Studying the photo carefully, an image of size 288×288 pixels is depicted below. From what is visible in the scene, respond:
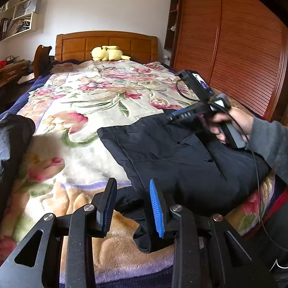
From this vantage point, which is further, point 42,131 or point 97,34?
point 97,34

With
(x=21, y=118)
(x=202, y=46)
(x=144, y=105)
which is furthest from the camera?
(x=202, y=46)

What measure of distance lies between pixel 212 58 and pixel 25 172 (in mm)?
1454

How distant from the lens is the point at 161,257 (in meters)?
0.119

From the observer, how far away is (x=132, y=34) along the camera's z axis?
1.401 meters

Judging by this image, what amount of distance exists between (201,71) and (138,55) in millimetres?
912

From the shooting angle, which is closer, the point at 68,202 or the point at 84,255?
the point at 84,255

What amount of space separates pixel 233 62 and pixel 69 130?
1.213m

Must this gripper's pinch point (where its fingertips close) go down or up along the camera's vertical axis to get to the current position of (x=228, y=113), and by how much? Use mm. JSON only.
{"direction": "up", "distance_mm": 96}

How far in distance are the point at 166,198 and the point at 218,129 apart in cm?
22.1

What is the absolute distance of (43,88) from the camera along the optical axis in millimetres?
626

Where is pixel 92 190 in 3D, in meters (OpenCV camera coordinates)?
(-0.081, 0.073, 0.195)

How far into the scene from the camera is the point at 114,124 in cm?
37.5

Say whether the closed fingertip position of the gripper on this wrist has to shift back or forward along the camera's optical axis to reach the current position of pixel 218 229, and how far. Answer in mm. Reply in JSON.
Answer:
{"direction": "back", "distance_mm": 74}

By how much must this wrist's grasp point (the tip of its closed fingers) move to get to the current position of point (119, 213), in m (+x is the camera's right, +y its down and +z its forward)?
(-0.021, 0.052, 0.032)

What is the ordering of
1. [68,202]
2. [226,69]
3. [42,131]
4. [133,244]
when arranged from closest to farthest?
[133,244] → [68,202] → [42,131] → [226,69]

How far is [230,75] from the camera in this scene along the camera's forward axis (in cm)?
85.8

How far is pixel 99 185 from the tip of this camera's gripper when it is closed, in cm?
10.1

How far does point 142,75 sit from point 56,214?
43.98 inches

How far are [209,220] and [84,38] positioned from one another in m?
1.957

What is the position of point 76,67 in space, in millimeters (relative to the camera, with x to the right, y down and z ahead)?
(-681, -803, 1122)

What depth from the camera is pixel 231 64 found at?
81.0cm

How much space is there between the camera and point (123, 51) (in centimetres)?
149.1

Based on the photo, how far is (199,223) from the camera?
6.6 centimetres

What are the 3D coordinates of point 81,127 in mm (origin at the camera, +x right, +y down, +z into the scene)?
(-167, -45, 339)

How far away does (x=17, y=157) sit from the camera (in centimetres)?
17.6

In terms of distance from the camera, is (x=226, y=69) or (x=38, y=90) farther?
(x=226, y=69)
